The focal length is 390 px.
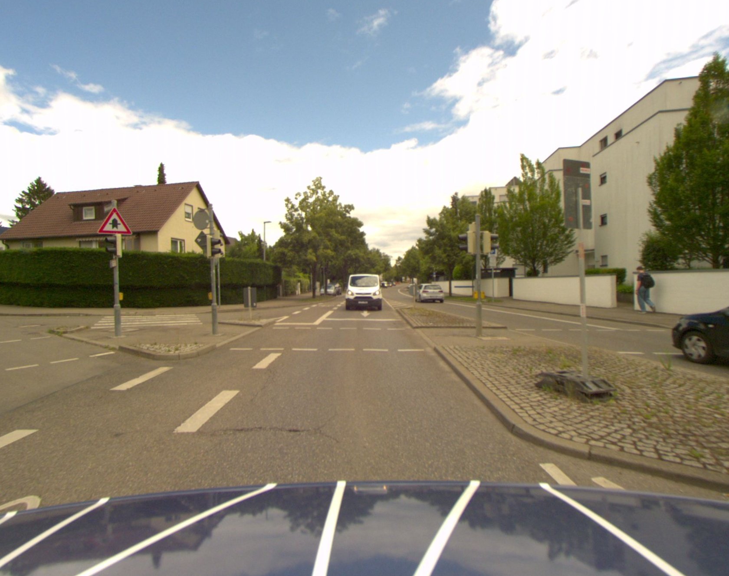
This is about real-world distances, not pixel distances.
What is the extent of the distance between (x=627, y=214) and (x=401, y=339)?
70.4 feet

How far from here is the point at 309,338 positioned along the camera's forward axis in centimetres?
1155

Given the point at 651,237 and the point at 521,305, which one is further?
the point at 521,305

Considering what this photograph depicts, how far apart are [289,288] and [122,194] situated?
16.4 m

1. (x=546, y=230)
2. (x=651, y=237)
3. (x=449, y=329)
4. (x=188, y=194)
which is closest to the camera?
(x=449, y=329)

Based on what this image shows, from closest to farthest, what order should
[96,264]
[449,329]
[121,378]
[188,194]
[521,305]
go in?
1. [121,378]
2. [449,329]
3. [96,264]
4. [521,305]
5. [188,194]

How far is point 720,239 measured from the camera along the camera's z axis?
15836 millimetres

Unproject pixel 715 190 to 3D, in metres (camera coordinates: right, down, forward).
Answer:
(13.19, -3.70, 15.71)

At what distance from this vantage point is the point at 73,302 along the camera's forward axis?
19.1 meters

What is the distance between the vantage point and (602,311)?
19008 mm

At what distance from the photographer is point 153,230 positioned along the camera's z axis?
85.8 feet

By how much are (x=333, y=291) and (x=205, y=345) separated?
34337 mm

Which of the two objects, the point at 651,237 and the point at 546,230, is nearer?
the point at 651,237

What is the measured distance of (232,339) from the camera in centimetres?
1104

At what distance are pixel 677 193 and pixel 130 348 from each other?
20.4m

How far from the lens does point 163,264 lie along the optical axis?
20271 mm

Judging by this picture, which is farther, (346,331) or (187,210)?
(187,210)

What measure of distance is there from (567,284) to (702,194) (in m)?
8.04

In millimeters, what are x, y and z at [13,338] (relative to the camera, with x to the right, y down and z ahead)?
(-10794, 1532, 11512)

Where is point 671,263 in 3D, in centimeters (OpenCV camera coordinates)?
(1450, -114, 1966)

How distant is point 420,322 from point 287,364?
25.7ft

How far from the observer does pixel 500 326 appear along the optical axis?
14.5 meters

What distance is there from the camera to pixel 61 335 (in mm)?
11111
